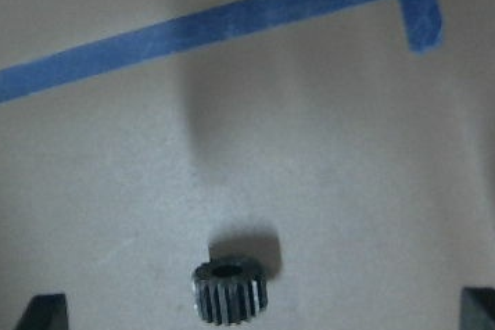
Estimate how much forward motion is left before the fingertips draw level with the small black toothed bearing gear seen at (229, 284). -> 2.7 cm.
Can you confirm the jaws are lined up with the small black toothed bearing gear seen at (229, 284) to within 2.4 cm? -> Yep.
